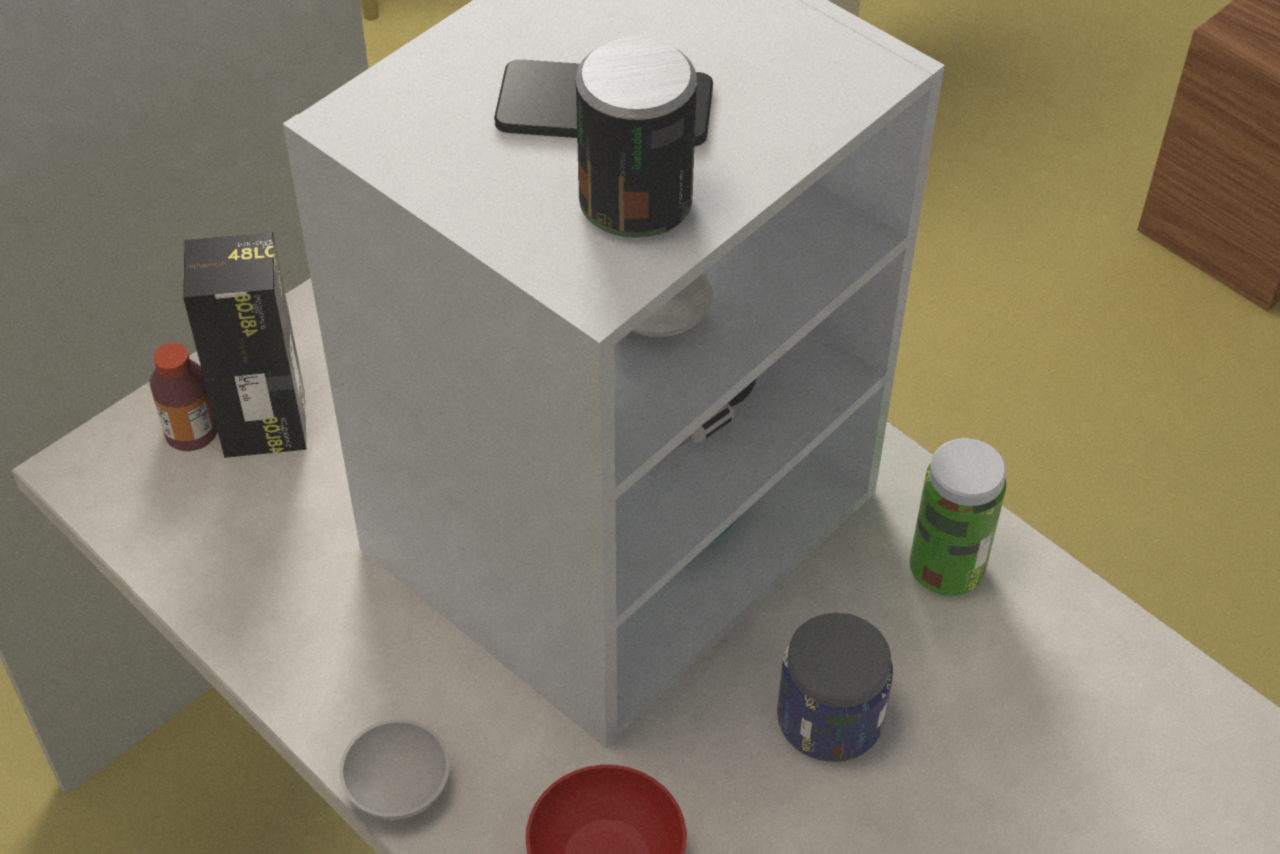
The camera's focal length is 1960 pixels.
Input: Does the camera see the bottle near (181, 399) from a shorter distance than the spot at pixel (435, 8)? Write 1 for yes and 0 for no.
Output: 1
Input: Does the camera see the spot at pixel (1195, 378) from a shorter distance than the bowl near (394, 769)? Write 1 for yes and 0 for no.
Output: 0
Input: Does the camera see the spot at pixel (1055, 796) from a shorter distance than the spot at pixel (123, 417)? Write 1 for yes and 0 for no.
Output: 1
